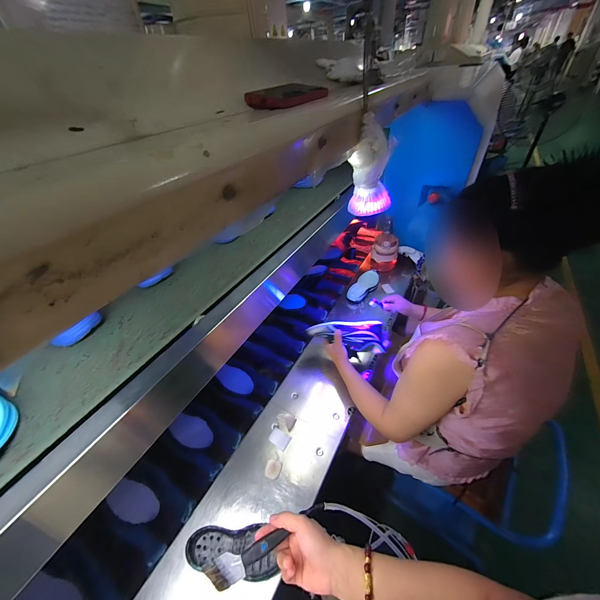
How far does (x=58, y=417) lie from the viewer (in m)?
0.367

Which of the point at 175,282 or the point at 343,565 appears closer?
the point at 343,565

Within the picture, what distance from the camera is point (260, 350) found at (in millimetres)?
1038

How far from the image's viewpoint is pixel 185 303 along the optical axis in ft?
1.745

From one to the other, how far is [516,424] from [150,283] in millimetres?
814

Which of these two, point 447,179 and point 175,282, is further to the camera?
point 447,179

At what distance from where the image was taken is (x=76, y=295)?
0.176 metres

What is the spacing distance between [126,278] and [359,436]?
853mm

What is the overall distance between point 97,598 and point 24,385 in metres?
0.532

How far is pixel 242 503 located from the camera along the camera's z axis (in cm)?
60.9

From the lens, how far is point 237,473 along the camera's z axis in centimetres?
66.8

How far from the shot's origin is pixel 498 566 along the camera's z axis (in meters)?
0.930

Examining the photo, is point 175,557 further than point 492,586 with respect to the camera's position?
Yes

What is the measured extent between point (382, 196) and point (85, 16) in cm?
79.8

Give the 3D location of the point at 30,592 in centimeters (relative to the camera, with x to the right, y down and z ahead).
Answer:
(-52.7, 57.2, 50.7)

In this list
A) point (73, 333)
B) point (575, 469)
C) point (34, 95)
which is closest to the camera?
point (34, 95)

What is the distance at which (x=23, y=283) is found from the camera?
0.497ft

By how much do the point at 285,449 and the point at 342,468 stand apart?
58.6cm

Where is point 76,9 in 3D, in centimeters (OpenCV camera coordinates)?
(-50.1, -65.2, 58.1)

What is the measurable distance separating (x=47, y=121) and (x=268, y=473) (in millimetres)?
749

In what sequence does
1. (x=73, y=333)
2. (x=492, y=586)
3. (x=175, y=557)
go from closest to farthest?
(x=492, y=586)
(x=73, y=333)
(x=175, y=557)

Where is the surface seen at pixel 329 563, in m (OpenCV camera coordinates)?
(0.037, 0.330, 0.325)

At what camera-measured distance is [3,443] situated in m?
0.333
